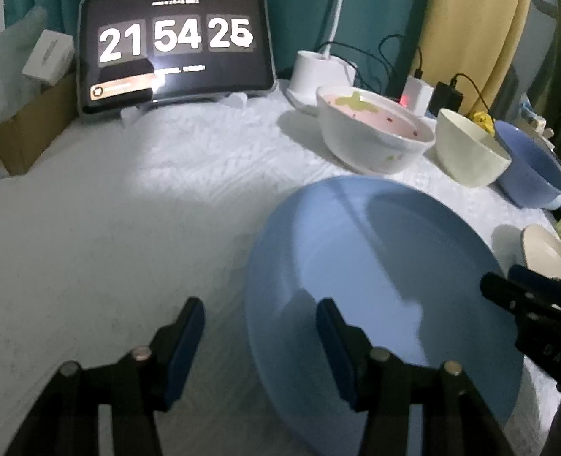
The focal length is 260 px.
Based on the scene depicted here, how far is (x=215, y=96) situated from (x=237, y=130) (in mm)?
80

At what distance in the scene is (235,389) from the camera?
0.100m

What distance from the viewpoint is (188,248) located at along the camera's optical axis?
14.7 cm

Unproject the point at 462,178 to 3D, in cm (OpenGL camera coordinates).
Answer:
(23.5, 6.6, -27.0)

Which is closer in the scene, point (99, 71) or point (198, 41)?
point (99, 71)

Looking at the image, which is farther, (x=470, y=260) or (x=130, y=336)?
(x=470, y=260)

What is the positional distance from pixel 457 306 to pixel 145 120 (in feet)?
1.114

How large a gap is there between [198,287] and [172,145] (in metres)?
0.150

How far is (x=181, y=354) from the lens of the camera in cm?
7.8

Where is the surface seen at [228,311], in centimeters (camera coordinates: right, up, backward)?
(-2.6, -4.3, -12.6)

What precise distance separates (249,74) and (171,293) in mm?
287

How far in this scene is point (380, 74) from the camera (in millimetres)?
384

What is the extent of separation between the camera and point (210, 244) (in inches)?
5.99

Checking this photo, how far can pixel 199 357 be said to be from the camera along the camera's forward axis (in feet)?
0.352

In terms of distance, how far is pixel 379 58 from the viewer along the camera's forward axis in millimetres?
361

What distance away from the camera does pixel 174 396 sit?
0.213 feet

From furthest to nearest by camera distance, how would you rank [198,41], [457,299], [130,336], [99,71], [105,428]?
1. [198,41]
2. [99,71]
3. [457,299]
4. [130,336]
5. [105,428]
